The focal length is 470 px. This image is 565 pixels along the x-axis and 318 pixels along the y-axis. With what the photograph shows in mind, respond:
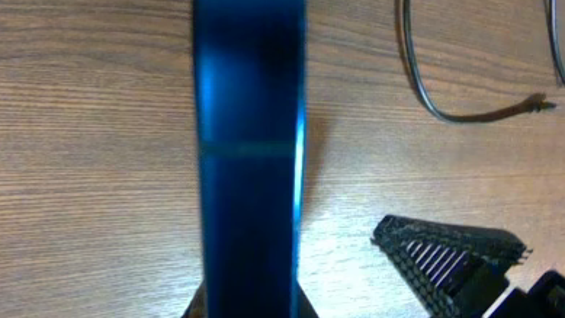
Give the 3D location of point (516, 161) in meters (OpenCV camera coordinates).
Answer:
(0.206, 0.002, 0.428)

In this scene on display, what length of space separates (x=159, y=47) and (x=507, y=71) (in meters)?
0.288

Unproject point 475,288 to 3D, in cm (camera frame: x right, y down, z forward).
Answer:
(10.4, 7.0, 26.5)

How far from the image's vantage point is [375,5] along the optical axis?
298mm

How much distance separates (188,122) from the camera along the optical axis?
0.833ft

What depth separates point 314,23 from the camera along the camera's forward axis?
0.278 meters

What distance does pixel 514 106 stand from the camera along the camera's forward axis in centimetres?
40.4

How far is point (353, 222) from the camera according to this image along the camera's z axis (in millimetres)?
342

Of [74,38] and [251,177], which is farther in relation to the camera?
[74,38]

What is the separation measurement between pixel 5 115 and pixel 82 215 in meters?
0.063

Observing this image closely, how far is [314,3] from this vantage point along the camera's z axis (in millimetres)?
274

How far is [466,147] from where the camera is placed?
386 millimetres

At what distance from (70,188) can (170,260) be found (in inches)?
2.89

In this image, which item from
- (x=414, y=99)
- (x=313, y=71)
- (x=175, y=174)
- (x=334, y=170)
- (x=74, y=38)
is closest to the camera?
(x=74, y=38)

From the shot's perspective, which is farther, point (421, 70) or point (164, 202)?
point (421, 70)

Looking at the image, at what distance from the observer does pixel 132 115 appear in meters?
0.237

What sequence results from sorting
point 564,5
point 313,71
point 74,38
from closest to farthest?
point 74,38 < point 313,71 < point 564,5

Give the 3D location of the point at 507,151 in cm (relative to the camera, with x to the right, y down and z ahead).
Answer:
(19.3, -0.7, 41.6)

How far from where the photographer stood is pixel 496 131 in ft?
1.310

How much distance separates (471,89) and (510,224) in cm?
15.4

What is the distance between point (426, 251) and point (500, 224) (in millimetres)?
215

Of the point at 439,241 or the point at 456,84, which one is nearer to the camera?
the point at 439,241

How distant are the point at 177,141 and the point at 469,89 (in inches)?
9.23
